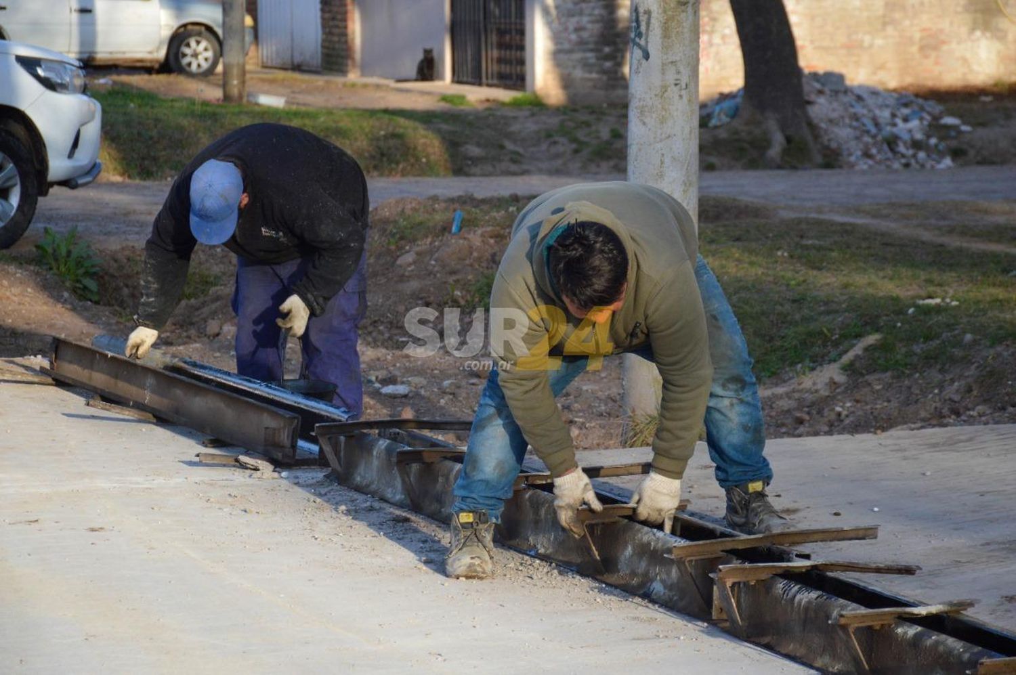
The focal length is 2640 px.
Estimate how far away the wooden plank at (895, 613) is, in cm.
707.0
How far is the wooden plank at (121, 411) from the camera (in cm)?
1346.1
